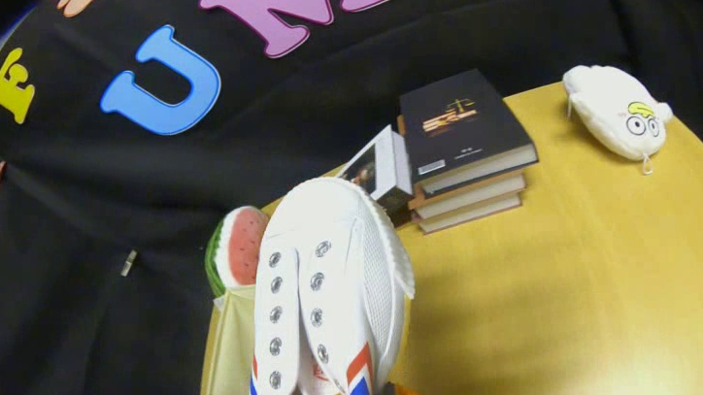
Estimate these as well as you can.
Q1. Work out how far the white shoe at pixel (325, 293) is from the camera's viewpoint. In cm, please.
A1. 14.0 cm

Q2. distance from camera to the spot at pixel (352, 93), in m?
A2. 0.737 m

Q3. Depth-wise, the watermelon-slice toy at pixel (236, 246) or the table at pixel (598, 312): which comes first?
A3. The table

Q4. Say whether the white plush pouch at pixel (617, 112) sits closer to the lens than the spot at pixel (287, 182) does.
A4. Yes

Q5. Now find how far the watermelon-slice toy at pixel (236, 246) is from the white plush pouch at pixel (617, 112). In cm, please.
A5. 76.4 cm

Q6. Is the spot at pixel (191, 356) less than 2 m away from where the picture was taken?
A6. Yes

